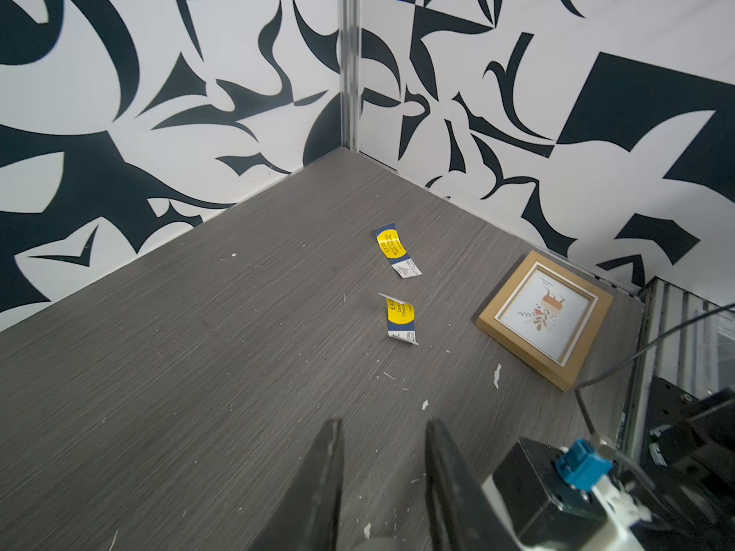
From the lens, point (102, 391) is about 39.6 cm away.
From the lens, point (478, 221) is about 63.5 cm away.
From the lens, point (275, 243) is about 56.9 cm away.
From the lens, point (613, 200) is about 52.8 cm away.
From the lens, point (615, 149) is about 48.5 cm away.
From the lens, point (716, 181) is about 43.1 cm away.
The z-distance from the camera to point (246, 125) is 59.7 cm.
